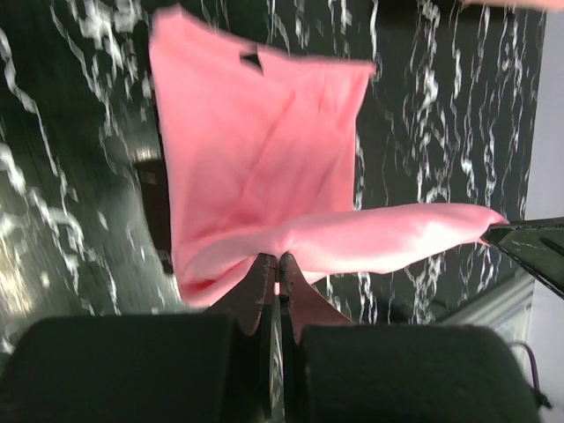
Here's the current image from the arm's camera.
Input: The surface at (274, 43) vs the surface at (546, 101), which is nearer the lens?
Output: the surface at (274, 43)
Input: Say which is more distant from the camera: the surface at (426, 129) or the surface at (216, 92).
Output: the surface at (426, 129)
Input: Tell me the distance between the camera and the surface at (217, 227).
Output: approximately 30.5 cm
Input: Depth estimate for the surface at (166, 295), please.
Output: approximately 30.7 cm
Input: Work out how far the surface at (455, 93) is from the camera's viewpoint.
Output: approximately 44.2 cm
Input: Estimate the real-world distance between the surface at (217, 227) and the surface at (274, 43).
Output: approximately 17.2 cm
